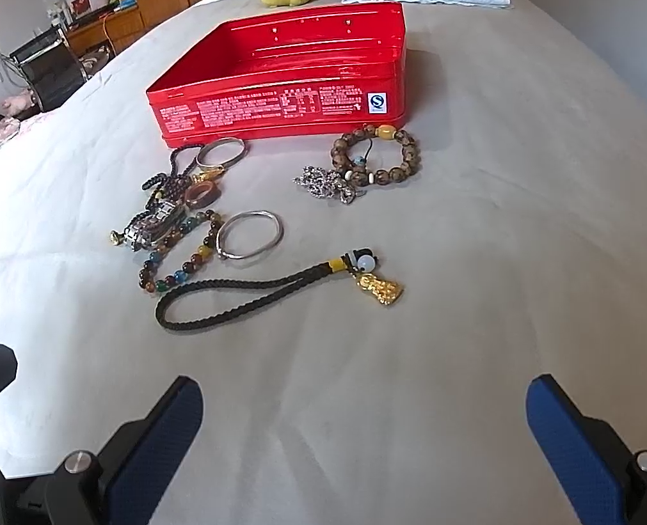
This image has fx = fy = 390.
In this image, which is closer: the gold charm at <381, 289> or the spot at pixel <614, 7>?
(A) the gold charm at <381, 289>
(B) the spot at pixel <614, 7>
A
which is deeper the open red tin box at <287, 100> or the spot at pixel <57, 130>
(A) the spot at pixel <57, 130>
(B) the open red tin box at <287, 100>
A
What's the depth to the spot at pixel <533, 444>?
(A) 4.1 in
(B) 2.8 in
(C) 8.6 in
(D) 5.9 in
D
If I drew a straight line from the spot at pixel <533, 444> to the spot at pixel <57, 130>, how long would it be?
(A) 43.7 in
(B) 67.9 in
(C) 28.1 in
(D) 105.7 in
C
